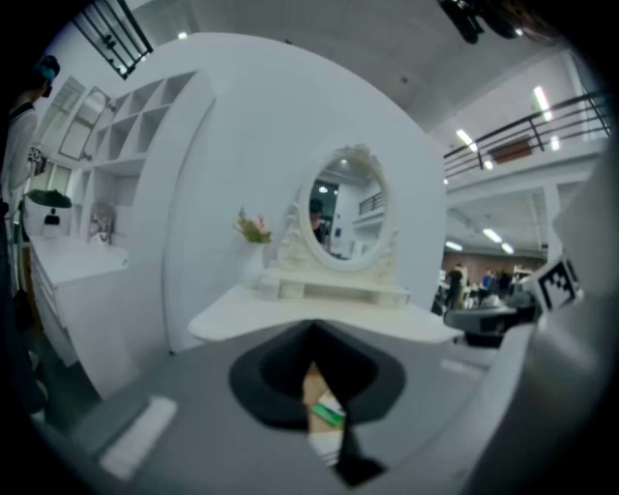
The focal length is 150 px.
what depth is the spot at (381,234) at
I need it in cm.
Around 76.8 centimeters.
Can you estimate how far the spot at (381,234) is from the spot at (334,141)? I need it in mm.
Around 602 millimeters.
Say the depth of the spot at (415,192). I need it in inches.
Around 32.7 inches.
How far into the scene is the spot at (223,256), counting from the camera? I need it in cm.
Around 67.4 centimeters.
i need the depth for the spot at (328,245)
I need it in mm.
Around 732 millimeters.
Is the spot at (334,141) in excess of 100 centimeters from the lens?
No.
